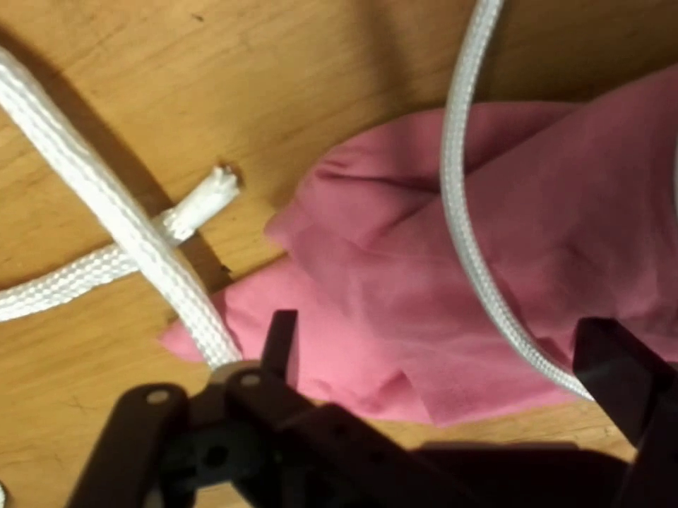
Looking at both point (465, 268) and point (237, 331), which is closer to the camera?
point (465, 268)

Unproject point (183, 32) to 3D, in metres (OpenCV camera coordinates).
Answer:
(-0.048, -0.069, 0.162)

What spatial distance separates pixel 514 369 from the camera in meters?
0.193

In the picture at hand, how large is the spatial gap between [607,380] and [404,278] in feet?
0.228

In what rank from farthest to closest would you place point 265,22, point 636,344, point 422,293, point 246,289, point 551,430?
1. point 551,430
2. point 246,289
3. point 422,293
4. point 265,22
5. point 636,344

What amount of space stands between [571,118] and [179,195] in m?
0.138

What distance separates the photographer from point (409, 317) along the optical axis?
18.5cm

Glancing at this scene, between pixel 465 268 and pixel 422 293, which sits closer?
pixel 465 268

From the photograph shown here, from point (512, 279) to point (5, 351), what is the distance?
25.6cm

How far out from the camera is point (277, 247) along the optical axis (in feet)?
0.680

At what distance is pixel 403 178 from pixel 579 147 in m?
0.054

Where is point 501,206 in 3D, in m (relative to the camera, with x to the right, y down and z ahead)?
(0.051, -0.015, 0.163)

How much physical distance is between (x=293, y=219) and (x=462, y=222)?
63mm

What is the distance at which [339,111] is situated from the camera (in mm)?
171

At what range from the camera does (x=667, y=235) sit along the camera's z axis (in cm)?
15.6

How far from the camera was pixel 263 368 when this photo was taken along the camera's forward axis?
12.1cm

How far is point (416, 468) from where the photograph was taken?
80 mm

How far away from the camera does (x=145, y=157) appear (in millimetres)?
191

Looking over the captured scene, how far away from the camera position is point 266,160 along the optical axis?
0.607 ft

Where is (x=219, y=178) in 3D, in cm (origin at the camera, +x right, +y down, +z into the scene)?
(-4.3, -2.7, 18.6)

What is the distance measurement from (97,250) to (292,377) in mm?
129

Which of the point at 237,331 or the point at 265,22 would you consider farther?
the point at 237,331

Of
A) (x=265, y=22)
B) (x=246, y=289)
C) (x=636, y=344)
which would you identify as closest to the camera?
(x=636, y=344)
